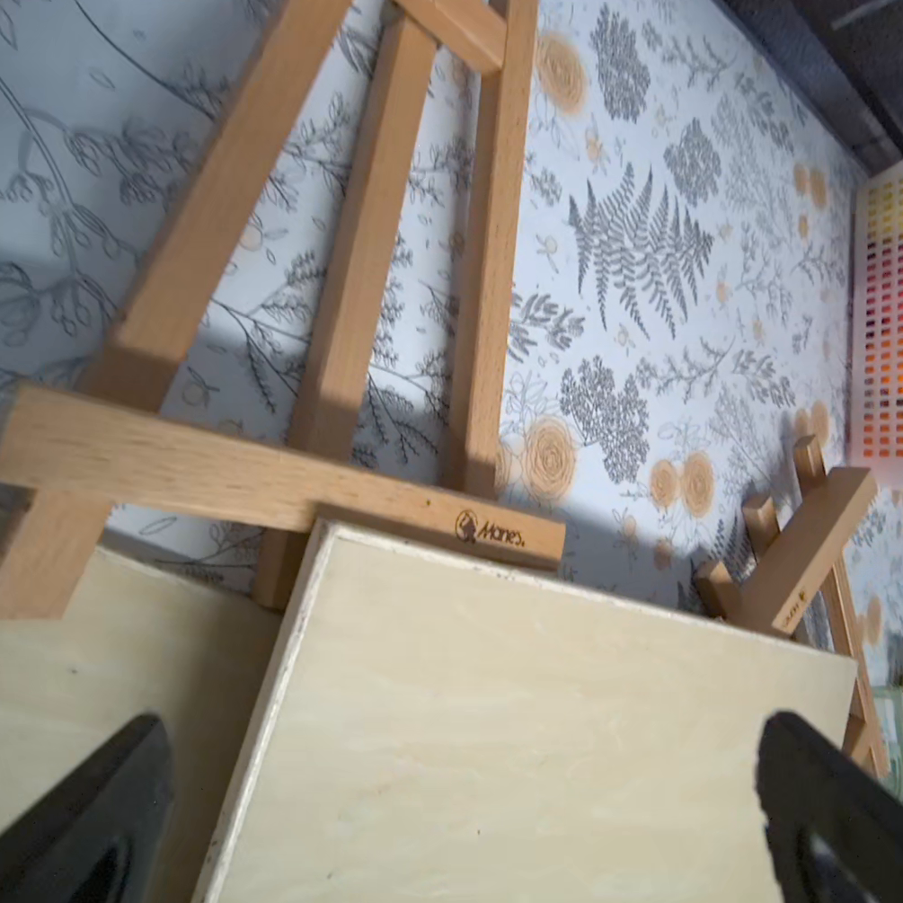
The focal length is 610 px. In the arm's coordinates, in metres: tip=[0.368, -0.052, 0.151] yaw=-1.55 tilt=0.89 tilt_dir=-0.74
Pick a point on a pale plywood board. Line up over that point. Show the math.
Pale plywood board: at (506, 736)
Spot straight below the gripper: (199, 609)
Gap right in the image ~ 0.096 m
Gap up in the image ~ -0.048 m
Image right, in the arm's axes = (cos(yaw), sin(yaw)) = (cos(-1.55), sin(-1.55)) = (0.021, -1.000)
Image up, in the arm's axes = (-sin(yaw), cos(yaw)) = (1.000, 0.021)
Move = gap right * image right + gap up * image up = 0.096 * (0.021, -1.000) + (-0.048) * (1.000, 0.021) = (-0.046, -0.097) m
Goal = tip + move = (0.368, -0.052) + (-0.046, -0.097) = (0.322, -0.149) m
Distance to move = sqrt((-0.046)**2 + (-0.097)**2) = 0.107 m
Lined up before moving (within 0.02 m)? 0.107 >= 0.02, so no
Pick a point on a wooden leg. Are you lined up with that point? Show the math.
Wooden leg: at (344, 331)
Spot straight below the gripper: (199, 609)
Gap right in the image ~ 0.044 m
Gap up in the image ~ 0.087 m
Image right, in the arm's axes = (cos(yaw), sin(yaw)) = (cos(-1.55), sin(-1.55)) = (0.021, -1.000)
Image up, in the arm's axes = (-sin(yaw), cos(yaw)) = (1.000, 0.021)
Move = gap right * image right + gap up * image up = 0.044 * (0.021, -1.000) + 0.087 * (1.000, 0.021) = (0.088, -0.042) m
Goal = tip + move = (0.368, -0.052) + (0.088, -0.042) = (0.456, -0.094) m
Distance to move = sqrt(0.088**2 + (-0.042)**2) = 0.098 m
Lined up (within 0.02 m)? 0.098 >= 0.02, so no
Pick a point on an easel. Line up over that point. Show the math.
Easel: at (63, 444)
Spot straight below the gripper: (199, 609)
Gap right in the image ~ -0.045 m
Gap up in the image ~ 0.045 m
Image right, in the arm's axes = (cos(yaw), sin(yaw)) = (cos(-1.55), sin(-1.55)) = (0.021, -1.000)
Image up, in the arm's axes = (-sin(yaw), cos(yaw)) = (1.000, 0.021)
Move = gap right * image right + gap up * image up = -0.045 * (0.021, -1.000) + 0.045 * (1.000, 0.021) = (0.044, 0.046) m
Goal = tip + move = (0.368, -0.052) + (0.044, 0.046) = (0.412, -0.006) m
Distance to move = sqrt(0.044**2 + 0.046**2) = 0.064 m
Lined up before moving (within 0.02 m)? 0.064 >= 0.02, so no
